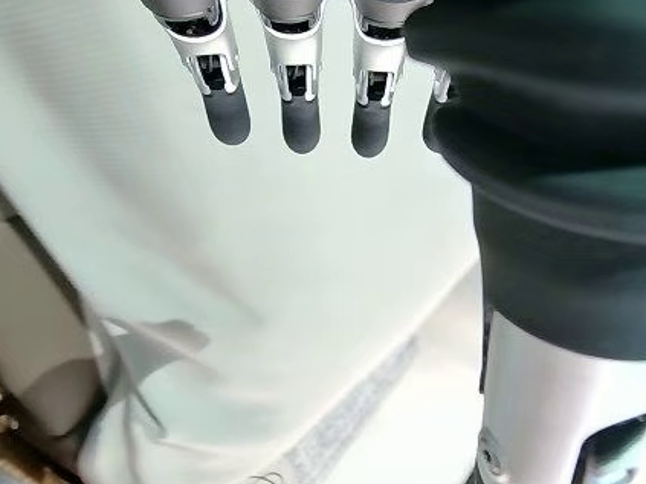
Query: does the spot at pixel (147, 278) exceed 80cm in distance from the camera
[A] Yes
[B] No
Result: [B]
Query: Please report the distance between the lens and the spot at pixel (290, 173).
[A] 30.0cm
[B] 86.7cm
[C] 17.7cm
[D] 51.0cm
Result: [A]
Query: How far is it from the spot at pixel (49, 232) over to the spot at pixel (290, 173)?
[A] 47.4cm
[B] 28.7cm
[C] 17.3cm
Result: [C]
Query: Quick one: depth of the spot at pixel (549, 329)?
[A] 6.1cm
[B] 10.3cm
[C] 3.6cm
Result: [A]
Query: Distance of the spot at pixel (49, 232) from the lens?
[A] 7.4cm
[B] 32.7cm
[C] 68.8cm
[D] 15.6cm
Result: [B]
